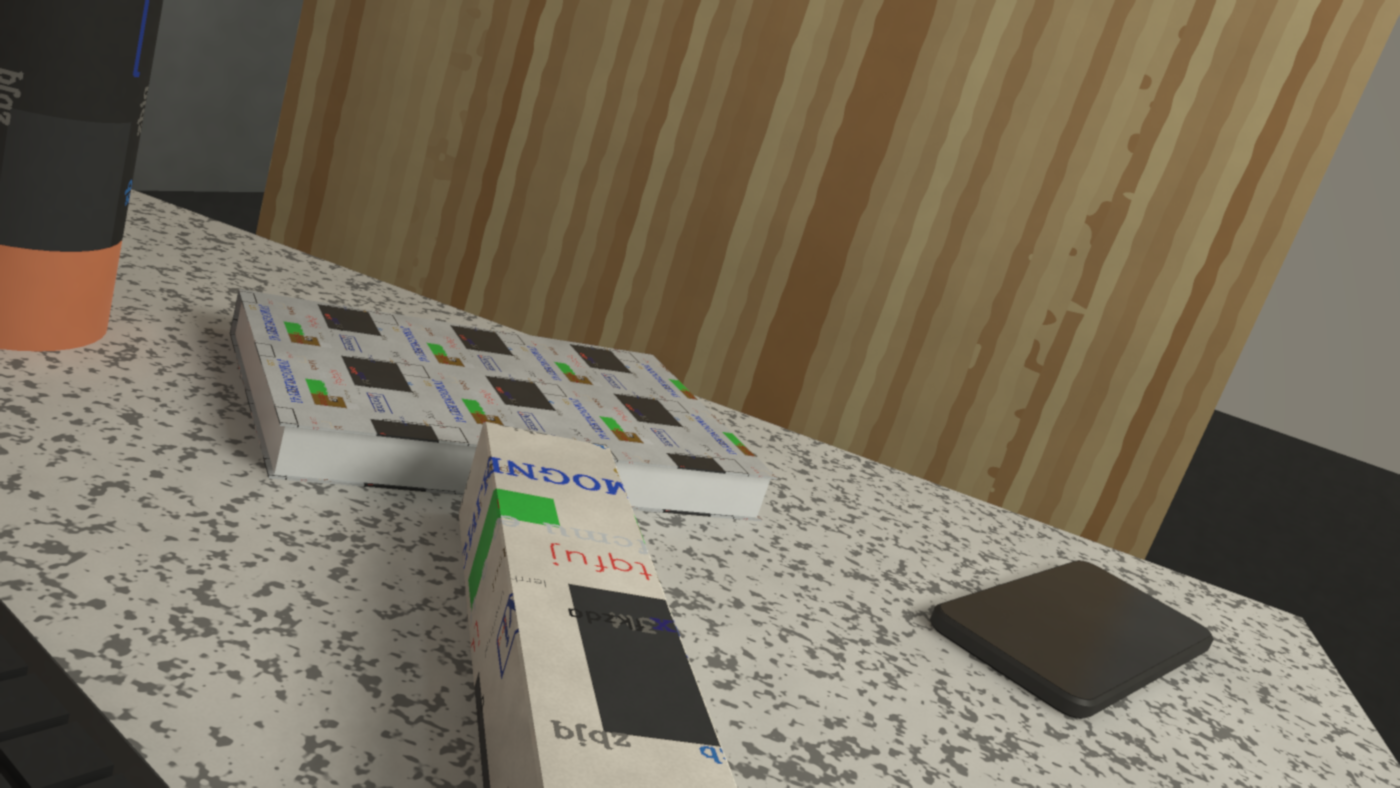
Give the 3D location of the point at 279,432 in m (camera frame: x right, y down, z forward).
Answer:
(-0.147, 0.013, 0.425)

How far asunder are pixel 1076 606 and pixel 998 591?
1.52 inches

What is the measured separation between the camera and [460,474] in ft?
1.489

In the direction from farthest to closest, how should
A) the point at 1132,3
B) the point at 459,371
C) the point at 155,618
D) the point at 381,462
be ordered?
the point at 1132,3 > the point at 459,371 > the point at 381,462 > the point at 155,618

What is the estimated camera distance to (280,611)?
13.73 inches

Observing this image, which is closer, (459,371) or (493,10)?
(459,371)

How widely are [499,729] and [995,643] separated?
0.744 feet

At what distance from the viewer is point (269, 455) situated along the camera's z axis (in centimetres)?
43.5

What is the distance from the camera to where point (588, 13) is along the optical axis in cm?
95.1

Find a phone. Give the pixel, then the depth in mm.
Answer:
(1072, 635), 489 mm

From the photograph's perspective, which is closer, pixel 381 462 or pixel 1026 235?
pixel 381 462

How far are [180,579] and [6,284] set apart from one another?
0.169 metres

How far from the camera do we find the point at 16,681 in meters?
0.263

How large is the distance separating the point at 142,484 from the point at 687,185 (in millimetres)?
632

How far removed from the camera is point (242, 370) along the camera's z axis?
49.9 centimetres

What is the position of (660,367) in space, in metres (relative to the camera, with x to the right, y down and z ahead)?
(-0.020, -0.013, 0.613)

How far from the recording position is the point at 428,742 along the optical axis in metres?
0.314

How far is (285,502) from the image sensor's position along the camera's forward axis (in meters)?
0.409
